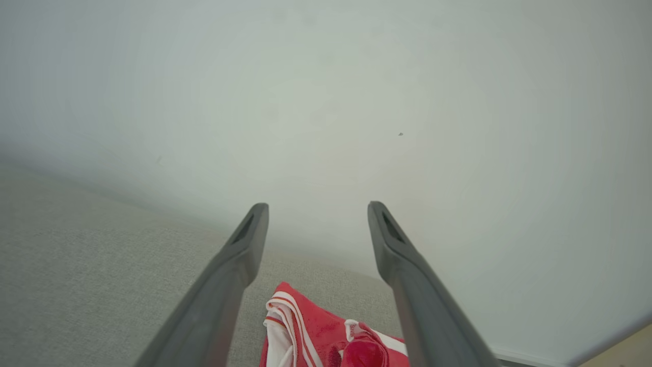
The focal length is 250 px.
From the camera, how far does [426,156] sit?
0.42 metres

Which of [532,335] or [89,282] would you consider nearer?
[89,282]

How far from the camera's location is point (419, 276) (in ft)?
0.24

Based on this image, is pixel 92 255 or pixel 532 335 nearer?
pixel 92 255

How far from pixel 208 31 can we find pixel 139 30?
10.3cm

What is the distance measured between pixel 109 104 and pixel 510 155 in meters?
0.67

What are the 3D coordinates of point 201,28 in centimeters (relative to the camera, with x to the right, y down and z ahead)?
(-17.5, -24.8, 34.7)

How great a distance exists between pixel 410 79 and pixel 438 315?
0.39m

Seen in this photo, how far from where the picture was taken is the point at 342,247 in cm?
52.0

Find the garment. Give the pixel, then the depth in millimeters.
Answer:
(316, 331), 263 millimeters

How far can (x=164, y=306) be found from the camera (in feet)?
0.82

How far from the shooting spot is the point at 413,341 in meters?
0.07

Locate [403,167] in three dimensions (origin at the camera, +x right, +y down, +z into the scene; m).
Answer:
(0.135, -0.062, 0.433)

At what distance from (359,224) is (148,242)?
34.1 centimetres

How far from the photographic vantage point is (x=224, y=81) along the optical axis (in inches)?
14.93

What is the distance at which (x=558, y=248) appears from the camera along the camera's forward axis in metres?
0.49

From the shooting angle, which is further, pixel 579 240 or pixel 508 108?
pixel 579 240

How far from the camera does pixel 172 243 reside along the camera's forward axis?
12.85 inches
